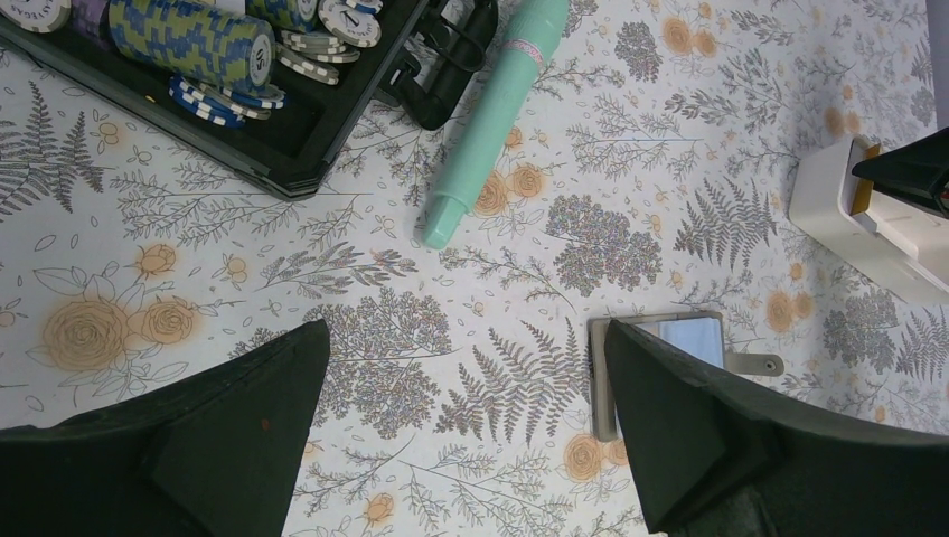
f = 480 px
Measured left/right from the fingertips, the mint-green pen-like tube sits 4.5 centimeters to the right.
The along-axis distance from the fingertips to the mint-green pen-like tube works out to 30.2 centimeters.
